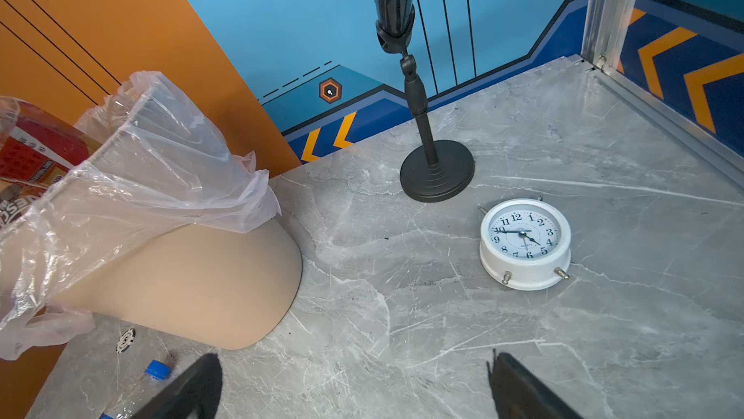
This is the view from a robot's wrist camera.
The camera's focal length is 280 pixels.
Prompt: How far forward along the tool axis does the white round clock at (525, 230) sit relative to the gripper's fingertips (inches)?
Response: 7.4 in

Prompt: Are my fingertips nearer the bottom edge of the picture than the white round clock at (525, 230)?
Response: Yes

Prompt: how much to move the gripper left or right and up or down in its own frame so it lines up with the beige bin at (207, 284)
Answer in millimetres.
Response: 158 mm to the left / 117 mm down

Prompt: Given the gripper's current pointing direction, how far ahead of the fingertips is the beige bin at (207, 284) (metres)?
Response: 0.174 m

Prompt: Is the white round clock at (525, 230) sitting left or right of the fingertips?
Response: Right

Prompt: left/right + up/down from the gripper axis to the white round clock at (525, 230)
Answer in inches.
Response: 7.3 in to the right / 2.5 in down

